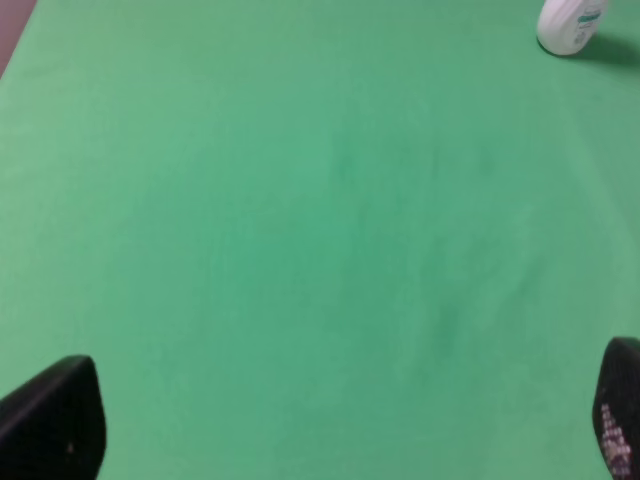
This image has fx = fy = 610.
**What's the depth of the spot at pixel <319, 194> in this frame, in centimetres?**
34.7 centimetres.

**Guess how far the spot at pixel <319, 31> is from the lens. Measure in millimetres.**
429 millimetres.

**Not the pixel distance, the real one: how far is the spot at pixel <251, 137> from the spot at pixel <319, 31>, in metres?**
Roughly 0.112 metres.

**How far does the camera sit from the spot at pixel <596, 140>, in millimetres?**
The spot at pixel <596, 140> sits about 384 millimetres away.

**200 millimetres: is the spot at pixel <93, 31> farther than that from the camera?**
Yes.

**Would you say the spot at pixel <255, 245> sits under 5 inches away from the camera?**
No.

